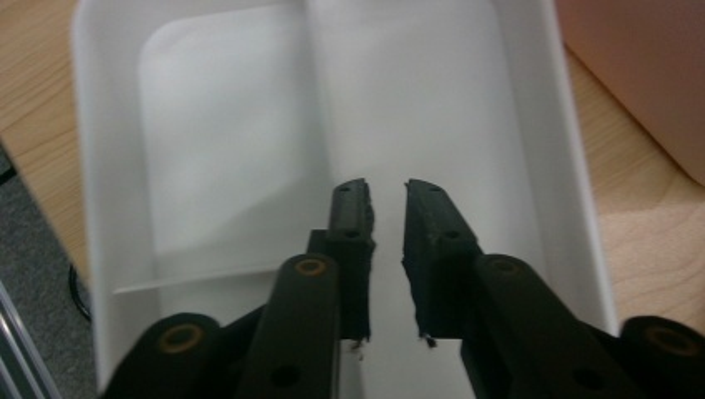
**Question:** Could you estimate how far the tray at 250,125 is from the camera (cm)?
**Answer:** 14.2 cm

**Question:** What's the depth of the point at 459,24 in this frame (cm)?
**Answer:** 14.4 cm

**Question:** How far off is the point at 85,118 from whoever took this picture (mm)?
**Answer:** 128 mm

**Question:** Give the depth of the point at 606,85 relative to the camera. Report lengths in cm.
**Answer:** 13.9 cm

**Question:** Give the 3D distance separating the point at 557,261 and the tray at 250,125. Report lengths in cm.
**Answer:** 12.9 cm

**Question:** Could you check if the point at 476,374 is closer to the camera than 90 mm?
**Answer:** yep

